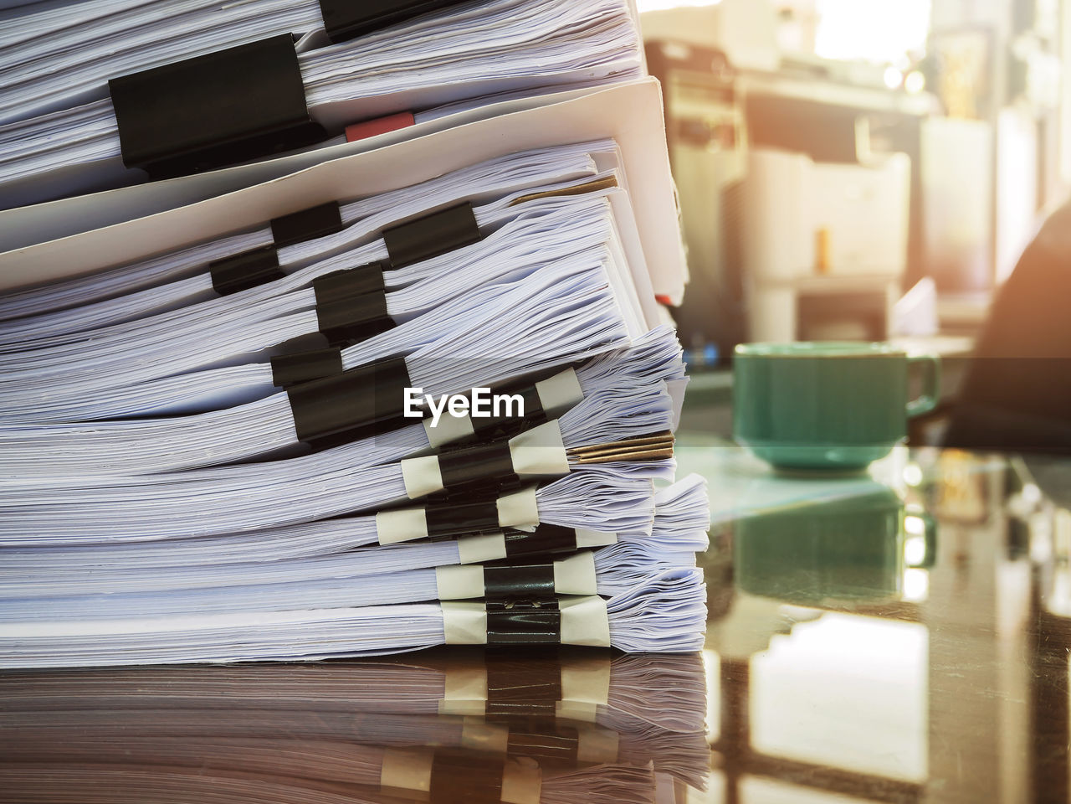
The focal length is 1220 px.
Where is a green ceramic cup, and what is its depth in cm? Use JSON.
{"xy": [827, 401], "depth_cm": 61.1}
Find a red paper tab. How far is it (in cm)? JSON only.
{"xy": [379, 126], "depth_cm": 35.6}
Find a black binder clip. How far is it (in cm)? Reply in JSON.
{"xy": [213, 110], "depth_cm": 34.4}
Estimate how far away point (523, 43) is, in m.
0.337
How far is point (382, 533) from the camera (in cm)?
33.7
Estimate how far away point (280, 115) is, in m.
0.342
